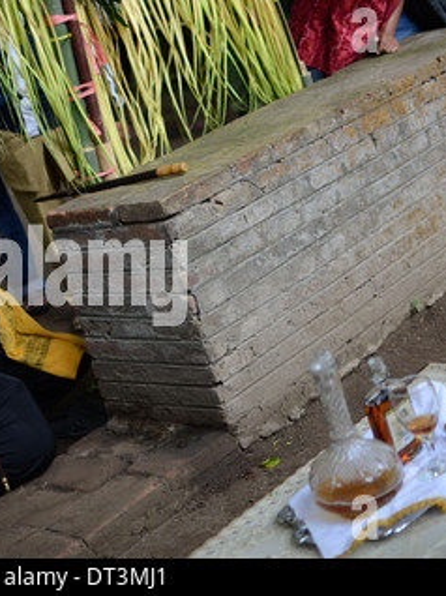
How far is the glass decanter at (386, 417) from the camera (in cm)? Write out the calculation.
Endpoints: (374, 355), (403, 463)
Real size ~ 31.2 cm
Size in pixels = sqrt((403 - 374)**2 + (463 - 355)**2) = 112 px
Focal length ~ 1030 px
Distance = focal length * real size / size in pixels = 1030 * 31.2 / 112 = 286.9 cm
